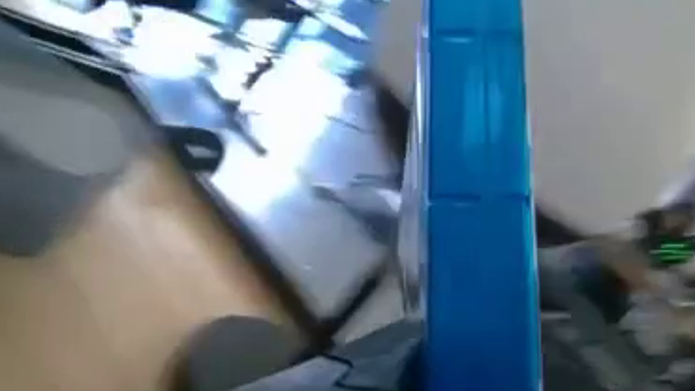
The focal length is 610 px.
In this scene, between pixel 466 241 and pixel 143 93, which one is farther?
pixel 143 93

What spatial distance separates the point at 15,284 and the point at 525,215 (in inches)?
16.09

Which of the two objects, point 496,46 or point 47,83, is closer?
point 496,46

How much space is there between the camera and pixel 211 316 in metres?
0.51

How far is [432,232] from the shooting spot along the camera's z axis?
0.253ft

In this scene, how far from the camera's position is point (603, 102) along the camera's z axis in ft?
1.03

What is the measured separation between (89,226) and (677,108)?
1.421 feet

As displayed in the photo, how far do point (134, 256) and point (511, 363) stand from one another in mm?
480

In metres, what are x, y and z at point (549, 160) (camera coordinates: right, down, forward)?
(0.107, -0.018, 0.316)

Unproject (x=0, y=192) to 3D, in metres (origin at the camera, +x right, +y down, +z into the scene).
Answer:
(-0.218, -0.001, 0.406)

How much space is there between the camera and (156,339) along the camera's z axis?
0.44m

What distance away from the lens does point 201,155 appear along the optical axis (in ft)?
2.41

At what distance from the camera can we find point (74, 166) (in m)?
0.43

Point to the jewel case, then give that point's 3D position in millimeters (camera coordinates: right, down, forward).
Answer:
(470, 185), at (16, -1, 79)

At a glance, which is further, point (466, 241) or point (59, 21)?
point (59, 21)

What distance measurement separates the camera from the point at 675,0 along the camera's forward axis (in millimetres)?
315

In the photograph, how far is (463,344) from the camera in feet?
0.23

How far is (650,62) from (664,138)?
4.4cm
